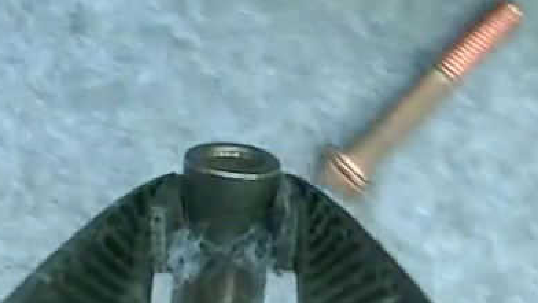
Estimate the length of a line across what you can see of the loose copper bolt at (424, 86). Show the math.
Actual size ≈ 7.3 cm
Edges: (329, 186), (507, 0)
Apparent size = √((507 - 329)² + (186 - 0)²) = 257 px
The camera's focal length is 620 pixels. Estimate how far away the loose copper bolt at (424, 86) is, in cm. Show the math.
Distance from the camera = focal length × actual size / apparent size = 620 × 7.3 / 257 = 17.6 cm
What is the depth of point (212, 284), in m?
0.11
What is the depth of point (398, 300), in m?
0.09
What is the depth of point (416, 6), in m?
0.18
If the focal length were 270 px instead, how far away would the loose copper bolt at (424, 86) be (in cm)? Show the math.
Distance from the camera = focal length × actual size / apparent size = 270 × 7.3 / 257 = 7.7 cm
